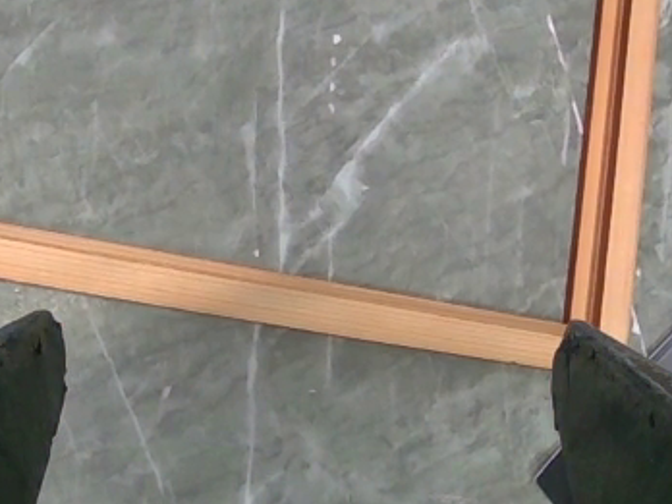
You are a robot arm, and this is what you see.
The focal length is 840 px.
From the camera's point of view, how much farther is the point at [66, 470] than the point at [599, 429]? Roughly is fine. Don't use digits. One hundred seventy-eight millimetres.
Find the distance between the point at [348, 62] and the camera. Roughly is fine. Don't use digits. Three hundred forty-five millimetres.
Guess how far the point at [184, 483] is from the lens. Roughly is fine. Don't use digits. Three hundred eleven millimetres.
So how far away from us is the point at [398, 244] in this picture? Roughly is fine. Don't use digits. Three hundred forty-three millimetres.
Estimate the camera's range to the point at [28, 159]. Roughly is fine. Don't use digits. Three hundred eight millimetres.
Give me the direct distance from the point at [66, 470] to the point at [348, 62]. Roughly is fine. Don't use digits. One hundred ninety-two millimetres.
